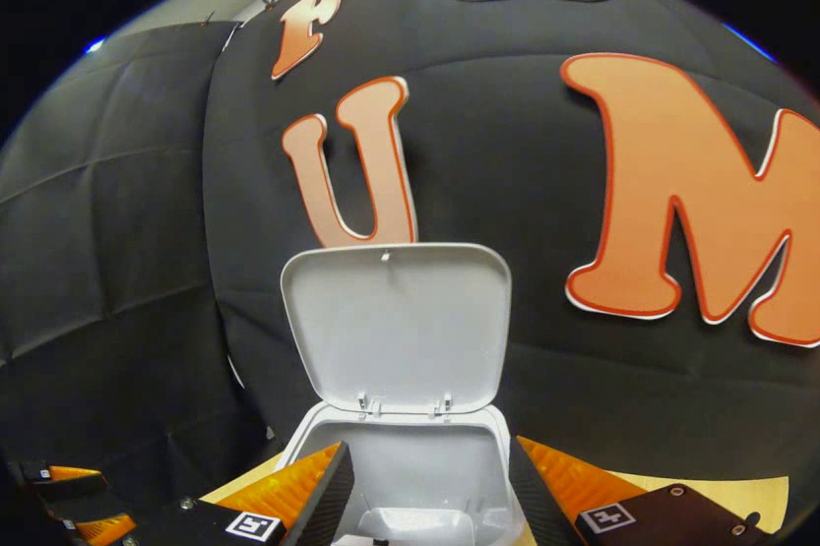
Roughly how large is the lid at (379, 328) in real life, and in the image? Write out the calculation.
Actual size ≈ 18.8 cm
Edge pixels: (291, 328), (507, 328)
Apparent size = 507 - 291 = 216 px
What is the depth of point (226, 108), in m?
0.324
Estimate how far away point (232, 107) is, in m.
0.322
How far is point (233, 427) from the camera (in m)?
0.693
